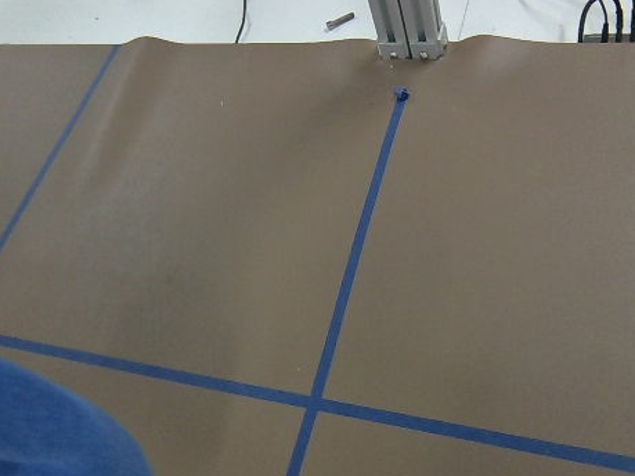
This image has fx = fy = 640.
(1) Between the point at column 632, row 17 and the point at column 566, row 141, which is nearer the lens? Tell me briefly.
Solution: The point at column 566, row 141, it seems.
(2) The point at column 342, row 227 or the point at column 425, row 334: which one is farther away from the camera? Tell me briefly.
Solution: The point at column 342, row 227 sits farther back.
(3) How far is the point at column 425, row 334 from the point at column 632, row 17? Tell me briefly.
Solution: About 44.1 centimetres apart.
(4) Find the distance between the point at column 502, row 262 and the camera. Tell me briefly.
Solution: Looks like 52.6 centimetres.
